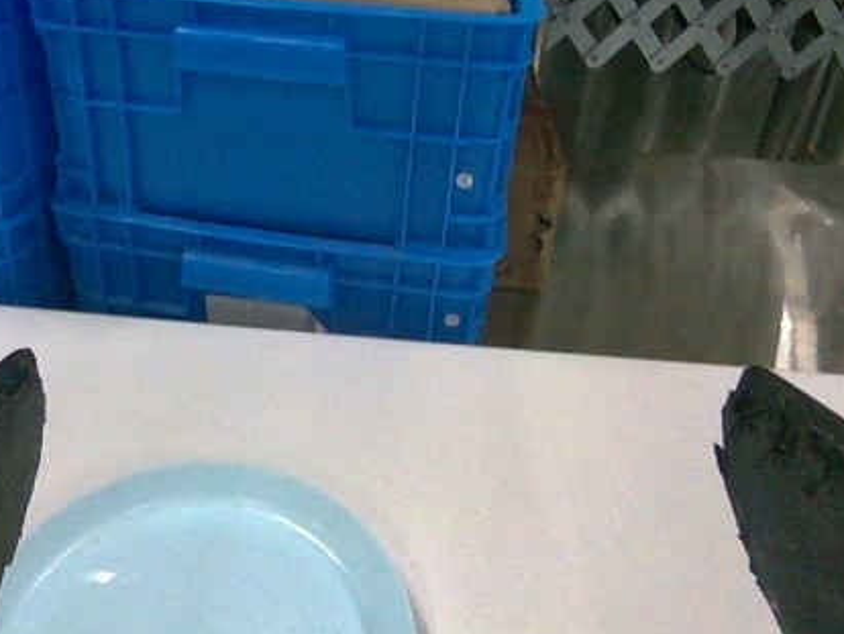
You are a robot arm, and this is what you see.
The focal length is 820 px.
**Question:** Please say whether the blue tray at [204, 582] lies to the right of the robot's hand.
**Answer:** Nope

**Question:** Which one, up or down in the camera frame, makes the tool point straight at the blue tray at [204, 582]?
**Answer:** down

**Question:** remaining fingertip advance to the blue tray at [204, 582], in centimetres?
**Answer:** 15.6

